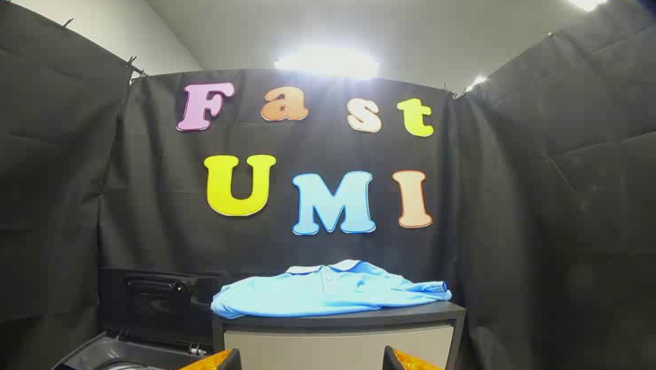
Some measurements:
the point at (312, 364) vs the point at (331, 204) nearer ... The point at (312, 364).
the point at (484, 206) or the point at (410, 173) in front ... The point at (484, 206).
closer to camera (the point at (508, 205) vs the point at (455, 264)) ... The point at (508, 205).
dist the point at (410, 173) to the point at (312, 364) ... 113.6 cm.
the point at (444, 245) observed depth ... 123.7 cm.
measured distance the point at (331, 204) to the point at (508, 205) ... 75.3 cm.
